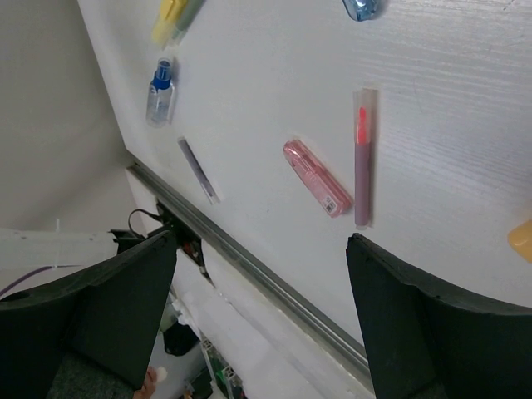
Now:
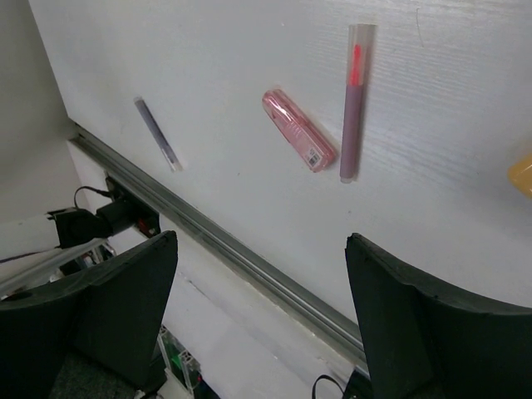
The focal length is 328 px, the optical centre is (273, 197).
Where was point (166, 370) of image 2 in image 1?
[212, 383]
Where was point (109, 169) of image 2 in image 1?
[159, 196]
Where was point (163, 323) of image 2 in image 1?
[208, 338]
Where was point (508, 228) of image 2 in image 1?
[519, 287]
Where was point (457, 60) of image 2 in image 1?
[454, 126]
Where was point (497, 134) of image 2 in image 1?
[499, 196]
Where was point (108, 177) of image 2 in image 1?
[158, 203]
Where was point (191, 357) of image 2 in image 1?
[234, 374]
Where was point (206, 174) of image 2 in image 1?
[240, 209]
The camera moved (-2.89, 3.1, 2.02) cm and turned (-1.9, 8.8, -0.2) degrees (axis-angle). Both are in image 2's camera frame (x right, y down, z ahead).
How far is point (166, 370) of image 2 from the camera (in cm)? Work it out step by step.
Match in image 1: (212, 383)
Lens distortion: small
With the camera's turn undone = (212, 383) rotated by (1.9, -8.8, 0.2) degrees = (159, 376)
Parallax in x = 159 - 166 = -7 px, too small to triangulate
Depth by eye ~ 110.2 cm
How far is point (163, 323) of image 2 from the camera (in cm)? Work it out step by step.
Match in image 1: (208, 338)
Lens distortion: small
With the camera's turn undone = (208, 338) rotated by (1.9, -8.8, 0.2) degrees = (154, 331)
Parallax in x = 154 - 163 = -9 px, too small to triangulate
Depth by eye ~ 96.7 cm
